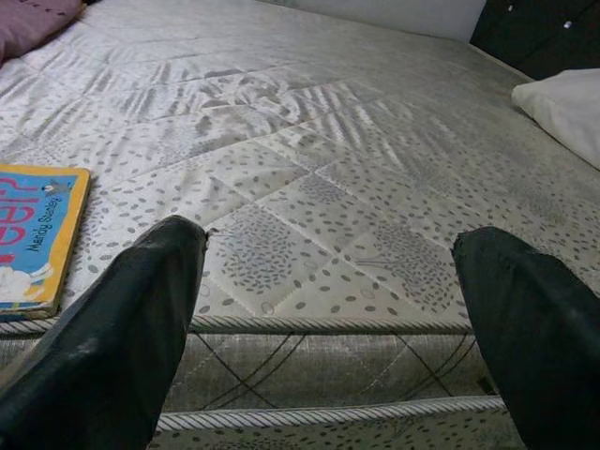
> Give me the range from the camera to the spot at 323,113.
60.2 cm
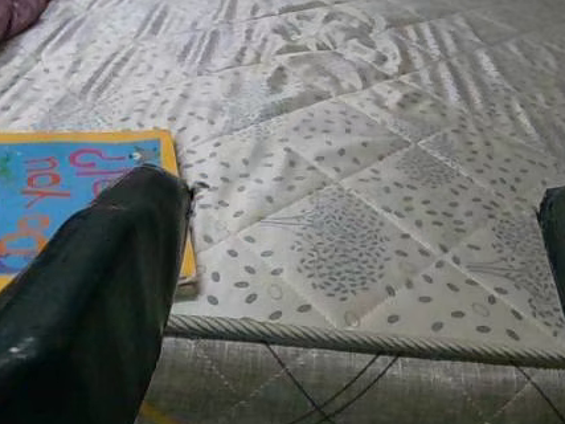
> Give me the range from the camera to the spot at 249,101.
49.6 cm
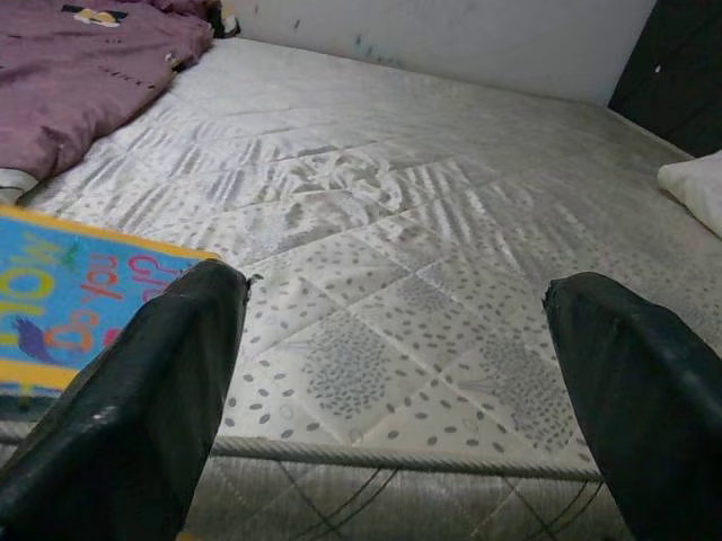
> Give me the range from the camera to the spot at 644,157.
110.3 cm
